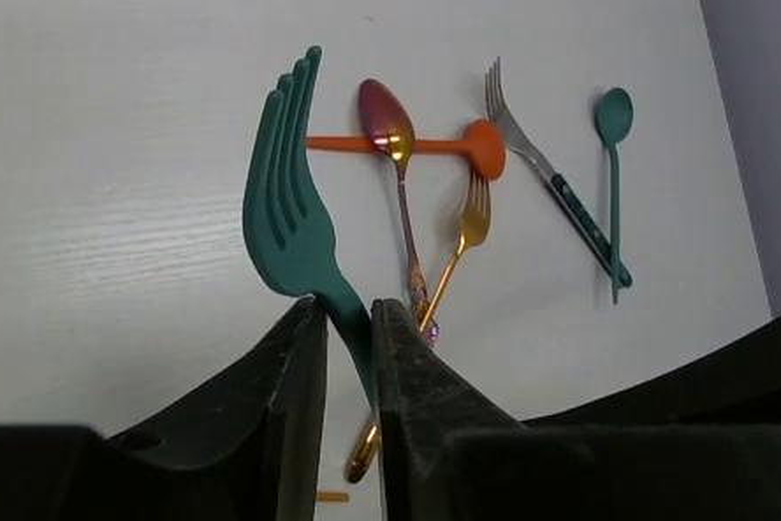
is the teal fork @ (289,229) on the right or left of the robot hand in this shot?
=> left
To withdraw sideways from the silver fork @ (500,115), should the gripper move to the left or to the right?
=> left
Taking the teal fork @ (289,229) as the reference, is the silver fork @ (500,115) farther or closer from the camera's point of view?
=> farther
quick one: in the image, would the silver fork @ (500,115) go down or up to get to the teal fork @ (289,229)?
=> down
